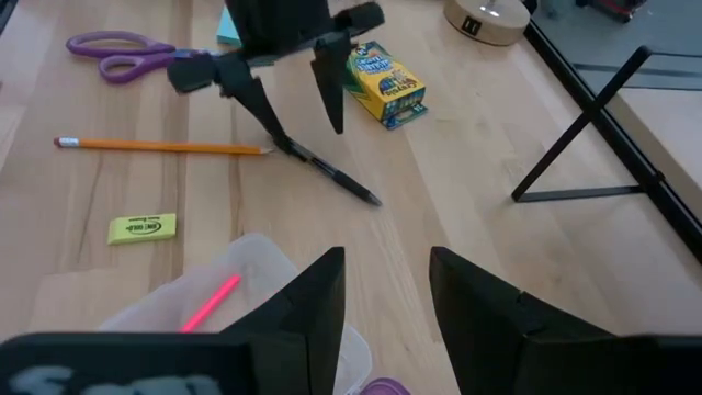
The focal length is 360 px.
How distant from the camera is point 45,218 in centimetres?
27.3

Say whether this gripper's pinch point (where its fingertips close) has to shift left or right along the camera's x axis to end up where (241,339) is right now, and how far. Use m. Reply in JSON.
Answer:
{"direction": "left", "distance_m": 0.022}

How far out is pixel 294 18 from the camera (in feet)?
0.85

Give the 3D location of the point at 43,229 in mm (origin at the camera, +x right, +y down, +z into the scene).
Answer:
(-236, 23, 268)

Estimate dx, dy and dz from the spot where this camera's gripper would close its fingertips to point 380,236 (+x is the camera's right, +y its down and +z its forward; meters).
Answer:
(0.015, 0.016, 0.218)

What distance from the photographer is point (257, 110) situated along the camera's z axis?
0.29 m

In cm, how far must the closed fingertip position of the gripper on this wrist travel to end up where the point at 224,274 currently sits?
20.5

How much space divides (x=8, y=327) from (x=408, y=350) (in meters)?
0.27

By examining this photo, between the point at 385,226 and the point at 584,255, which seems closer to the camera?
the point at 385,226

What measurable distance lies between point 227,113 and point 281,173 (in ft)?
0.31

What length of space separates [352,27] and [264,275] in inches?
8.56

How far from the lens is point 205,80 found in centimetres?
25.7

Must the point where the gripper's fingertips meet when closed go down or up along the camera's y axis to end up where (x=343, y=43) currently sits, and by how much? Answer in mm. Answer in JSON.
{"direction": "up", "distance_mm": 151}

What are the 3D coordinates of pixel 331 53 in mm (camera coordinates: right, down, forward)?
(-17, -123, 298)

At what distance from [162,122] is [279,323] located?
1.148ft

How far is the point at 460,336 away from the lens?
8.3 centimetres

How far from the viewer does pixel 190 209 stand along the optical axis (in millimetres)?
304

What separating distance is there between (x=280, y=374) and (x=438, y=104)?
449 mm

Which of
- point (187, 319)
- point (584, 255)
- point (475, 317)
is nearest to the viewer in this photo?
point (475, 317)

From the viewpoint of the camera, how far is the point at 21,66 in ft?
1.15

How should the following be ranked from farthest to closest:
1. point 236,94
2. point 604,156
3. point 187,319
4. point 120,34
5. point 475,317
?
1. point 604,156
2. point 120,34
3. point 236,94
4. point 187,319
5. point 475,317

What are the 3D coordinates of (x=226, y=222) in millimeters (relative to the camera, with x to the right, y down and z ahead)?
(-108, 19, 304)

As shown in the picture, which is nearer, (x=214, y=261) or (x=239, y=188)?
(x=214, y=261)

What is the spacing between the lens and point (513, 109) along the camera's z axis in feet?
1.58

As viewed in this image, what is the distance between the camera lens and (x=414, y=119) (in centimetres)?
42.7

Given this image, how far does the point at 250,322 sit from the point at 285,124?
340 mm

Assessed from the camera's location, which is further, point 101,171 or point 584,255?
point 584,255
